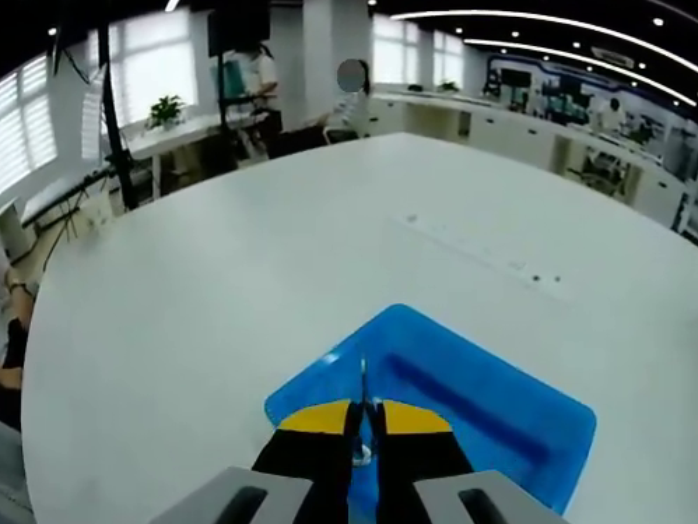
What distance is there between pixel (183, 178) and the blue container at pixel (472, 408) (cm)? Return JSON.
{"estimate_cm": 263.4}

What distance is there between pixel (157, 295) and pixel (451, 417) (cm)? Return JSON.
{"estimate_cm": 33.0}

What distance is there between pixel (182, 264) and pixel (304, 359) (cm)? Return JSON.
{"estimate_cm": 23.1}

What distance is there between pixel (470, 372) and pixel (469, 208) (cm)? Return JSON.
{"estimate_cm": 34.6}

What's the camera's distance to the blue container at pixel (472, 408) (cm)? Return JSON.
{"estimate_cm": 18.0}

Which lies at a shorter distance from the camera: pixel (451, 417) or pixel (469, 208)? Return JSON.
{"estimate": "pixel (451, 417)"}

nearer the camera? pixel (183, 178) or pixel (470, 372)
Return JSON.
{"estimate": "pixel (470, 372)"}

